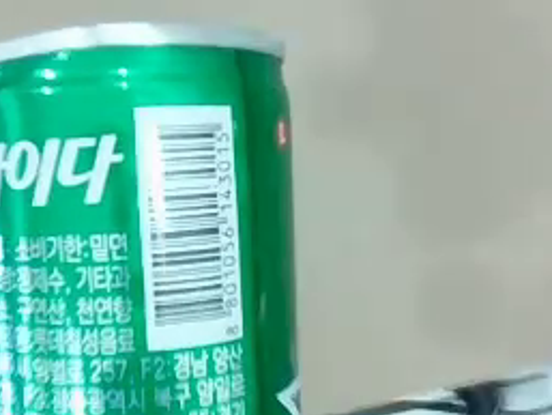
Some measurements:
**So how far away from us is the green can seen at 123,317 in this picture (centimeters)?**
9.0

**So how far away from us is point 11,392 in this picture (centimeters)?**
9.3

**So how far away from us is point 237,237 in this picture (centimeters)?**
9.6

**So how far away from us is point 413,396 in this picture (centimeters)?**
37.9

